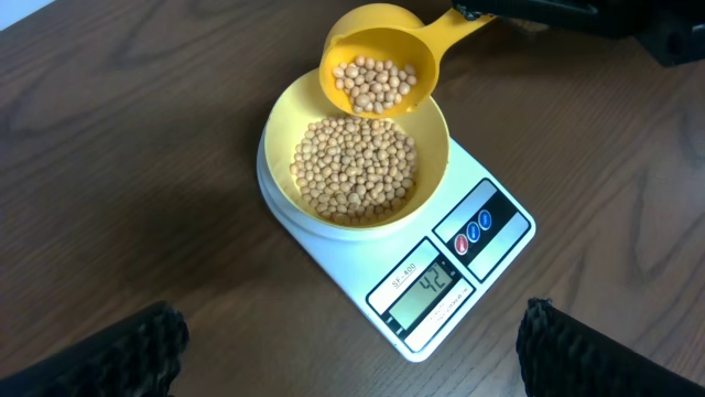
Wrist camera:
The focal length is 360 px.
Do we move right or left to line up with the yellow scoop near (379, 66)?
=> right
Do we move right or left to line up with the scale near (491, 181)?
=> right
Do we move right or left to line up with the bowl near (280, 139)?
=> left
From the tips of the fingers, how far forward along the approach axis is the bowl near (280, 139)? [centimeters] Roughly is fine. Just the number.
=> 17
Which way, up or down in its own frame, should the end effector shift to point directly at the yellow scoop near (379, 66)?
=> up
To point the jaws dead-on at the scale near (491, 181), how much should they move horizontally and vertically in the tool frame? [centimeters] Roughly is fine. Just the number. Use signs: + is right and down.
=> 11, 5
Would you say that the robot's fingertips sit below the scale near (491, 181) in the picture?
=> yes
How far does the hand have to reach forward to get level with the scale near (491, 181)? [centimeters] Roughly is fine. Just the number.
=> 21
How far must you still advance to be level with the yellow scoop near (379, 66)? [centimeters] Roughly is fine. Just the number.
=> 14
